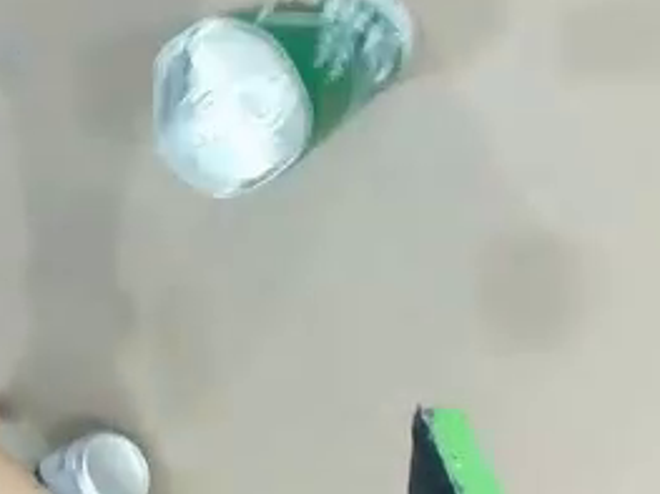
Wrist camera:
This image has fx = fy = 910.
When you look at this photo, can you tell me which of the two, the surface at column 535, row 282 or the surface at column 61, row 116, is positioned farther away from the camera that took it? The surface at column 61, row 116 is deeper.
depth from camera for the surface at column 186, row 114 26.3 cm or so.
Identify the one closer to the camera: the surface at column 209, row 457 or the surface at column 520, row 21. The surface at column 520, row 21 is closer to the camera.
Find the depth of the surface at column 69, row 66. That's 43.6 cm.
I need the actual distance from the surface at column 69, row 66 to the surface at column 535, row 282, not the on-screen one. They're about 25.2 cm apart.
Less than 30 cm from the camera: is that where the surface at column 327, row 475 is? no
